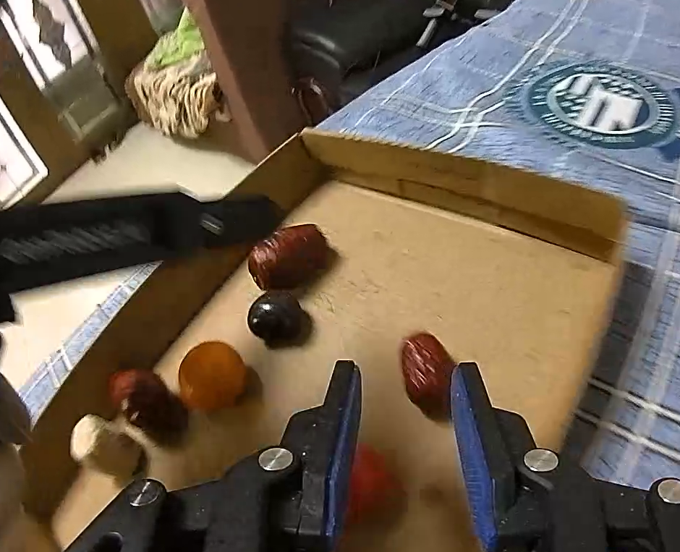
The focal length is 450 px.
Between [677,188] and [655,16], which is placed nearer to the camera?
[677,188]

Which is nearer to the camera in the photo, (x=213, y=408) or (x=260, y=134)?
(x=213, y=408)

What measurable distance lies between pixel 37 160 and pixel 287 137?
2.134 m

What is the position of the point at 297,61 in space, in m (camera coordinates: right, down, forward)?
(-0.155, -0.694, 1.328)

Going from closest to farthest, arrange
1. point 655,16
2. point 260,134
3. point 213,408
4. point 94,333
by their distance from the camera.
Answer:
1. point 213,408
2. point 94,333
3. point 655,16
4. point 260,134

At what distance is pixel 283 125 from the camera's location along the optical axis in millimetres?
1531

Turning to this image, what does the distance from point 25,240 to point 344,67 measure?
4.123ft

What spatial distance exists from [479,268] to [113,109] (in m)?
3.235

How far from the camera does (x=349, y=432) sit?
90 mm

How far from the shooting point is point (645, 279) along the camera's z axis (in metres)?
0.174

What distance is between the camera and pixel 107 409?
8.69 inches

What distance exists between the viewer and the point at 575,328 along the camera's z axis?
171 millimetres

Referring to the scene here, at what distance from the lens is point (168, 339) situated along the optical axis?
24.2 centimetres

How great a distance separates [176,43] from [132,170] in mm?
737

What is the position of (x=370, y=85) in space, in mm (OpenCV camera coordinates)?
(73, -518, 1130)

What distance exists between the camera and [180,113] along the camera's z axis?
6.081ft

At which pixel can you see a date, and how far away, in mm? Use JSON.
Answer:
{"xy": [426, 371], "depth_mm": 166}

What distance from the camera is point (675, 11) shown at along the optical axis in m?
0.320
